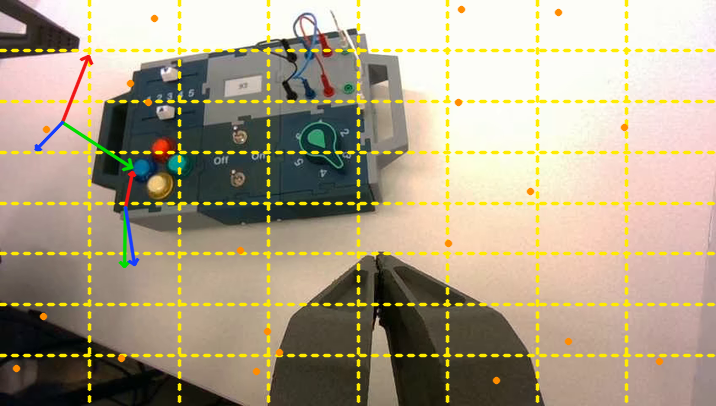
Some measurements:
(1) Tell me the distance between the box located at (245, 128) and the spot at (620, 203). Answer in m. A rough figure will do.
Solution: 0.46 metres
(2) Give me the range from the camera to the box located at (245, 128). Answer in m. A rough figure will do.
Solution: 0.44 metres
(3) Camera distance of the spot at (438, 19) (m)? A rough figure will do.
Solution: 0.52 metres
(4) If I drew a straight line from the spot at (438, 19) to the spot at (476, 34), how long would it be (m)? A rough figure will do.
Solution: 0.06 metres
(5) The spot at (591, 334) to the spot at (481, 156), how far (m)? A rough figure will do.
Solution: 0.24 metres
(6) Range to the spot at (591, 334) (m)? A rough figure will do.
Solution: 0.39 metres
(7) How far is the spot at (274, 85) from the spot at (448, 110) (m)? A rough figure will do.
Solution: 0.23 metres
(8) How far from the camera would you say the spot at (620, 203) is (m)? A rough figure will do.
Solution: 0.42 metres
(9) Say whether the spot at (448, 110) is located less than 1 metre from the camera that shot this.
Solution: yes
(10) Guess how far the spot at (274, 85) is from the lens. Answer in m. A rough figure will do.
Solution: 0.45 metres
